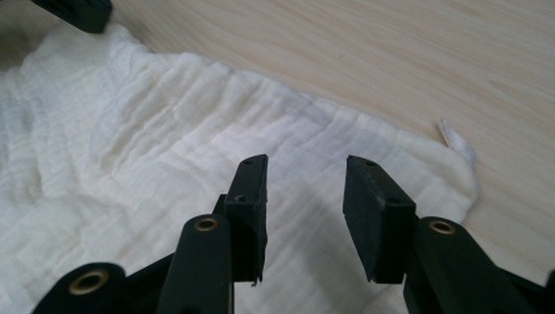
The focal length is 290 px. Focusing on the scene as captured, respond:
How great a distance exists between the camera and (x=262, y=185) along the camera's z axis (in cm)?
8.4

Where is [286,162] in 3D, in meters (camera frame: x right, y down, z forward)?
(0.005, 0.003, 0.150)

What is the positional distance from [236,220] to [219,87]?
4.76 inches

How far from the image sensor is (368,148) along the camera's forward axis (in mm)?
149

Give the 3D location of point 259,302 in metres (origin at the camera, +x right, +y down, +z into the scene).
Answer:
(-0.008, 0.059, 0.116)

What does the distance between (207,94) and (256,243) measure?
4.88 inches

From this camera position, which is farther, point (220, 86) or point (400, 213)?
point (220, 86)

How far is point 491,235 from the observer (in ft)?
0.395

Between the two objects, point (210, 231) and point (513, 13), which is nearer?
point (210, 231)

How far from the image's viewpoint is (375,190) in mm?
76

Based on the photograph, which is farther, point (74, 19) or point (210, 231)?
point (74, 19)

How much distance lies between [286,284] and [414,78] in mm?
139

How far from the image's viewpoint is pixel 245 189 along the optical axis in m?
0.077

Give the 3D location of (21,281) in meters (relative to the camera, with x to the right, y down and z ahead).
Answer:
(-0.116, 0.056, 0.129)

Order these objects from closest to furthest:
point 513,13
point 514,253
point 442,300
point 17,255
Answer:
point 442,300 < point 514,253 < point 17,255 < point 513,13

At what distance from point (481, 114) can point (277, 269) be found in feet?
0.444

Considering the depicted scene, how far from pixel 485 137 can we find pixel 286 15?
15.9cm

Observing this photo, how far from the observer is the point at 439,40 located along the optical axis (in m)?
0.189

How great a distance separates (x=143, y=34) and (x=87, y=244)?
0.165 meters

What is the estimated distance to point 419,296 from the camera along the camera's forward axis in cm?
6.3

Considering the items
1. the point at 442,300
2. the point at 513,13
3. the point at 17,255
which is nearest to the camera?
the point at 442,300

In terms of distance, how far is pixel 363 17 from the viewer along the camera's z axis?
20.9 centimetres

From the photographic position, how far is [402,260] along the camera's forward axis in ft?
0.236
